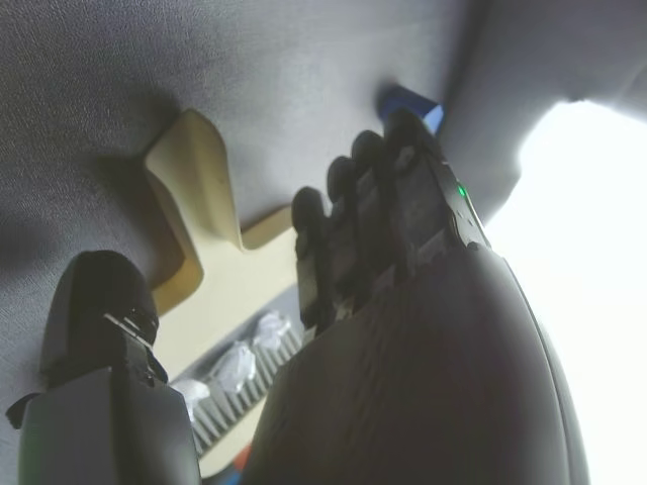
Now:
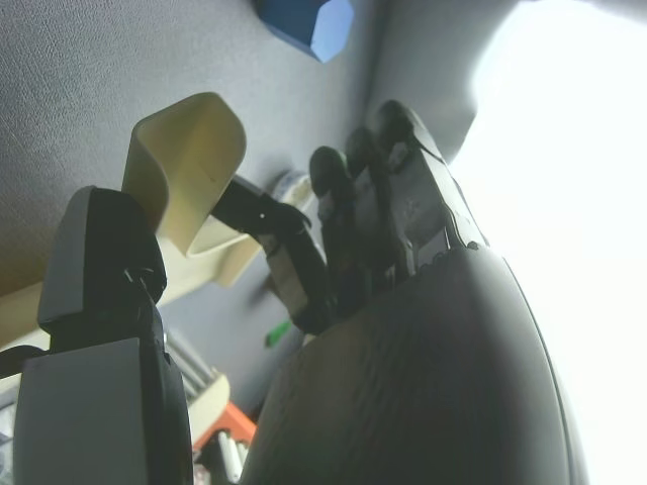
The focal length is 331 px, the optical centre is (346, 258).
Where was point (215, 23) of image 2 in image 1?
[355, 125]
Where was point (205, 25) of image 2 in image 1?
[350, 127]
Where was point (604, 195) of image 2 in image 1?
[625, 242]
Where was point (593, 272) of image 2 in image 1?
[620, 305]
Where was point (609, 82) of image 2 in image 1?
[626, 160]
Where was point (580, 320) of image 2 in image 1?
[610, 349]
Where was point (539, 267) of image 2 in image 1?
[572, 300]
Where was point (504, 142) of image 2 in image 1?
[543, 198]
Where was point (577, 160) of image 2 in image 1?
[603, 214]
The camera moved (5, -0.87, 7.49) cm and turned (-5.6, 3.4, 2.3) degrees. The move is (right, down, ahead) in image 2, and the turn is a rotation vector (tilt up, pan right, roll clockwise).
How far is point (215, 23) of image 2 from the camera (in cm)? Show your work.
Same point in image 1: (355, 125)
Lens distortion: small
With the camera's turn undone = (355, 125) rotated by (5.6, -3.4, -2.3) degrees = (329, 86)
Shift in x = 329 - 215 = 114 px
Pixels from centre = 329 - 346 = -17 px
Depth = (focal length * move right - pixels from centre * move ahead) / shift = (331 * 5 - (-17) * 7.49) / 114 = (1655 - (-127.33)) / 114 = 1782.33 / 114 = 15.6 cm
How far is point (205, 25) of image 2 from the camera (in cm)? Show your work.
Same point in image 1: (350, 127)
Lens distortion: small
With the camera's turn undone = (350, 127) rotated by (5.6, -3.4, -2.3) degrees = (324, 88)
Shift in x = 324 - 205 = 119 px
Pixels from centre = 324 - 346 = -22 px
Depth = (focal length * move right - pixels from centre * move ahead) / shift = (331 * 5 - (-22) * 7.49) / 119 = (1655 - (-164.78)) / 119 = 1819.78 / 119 = 15.3 cm
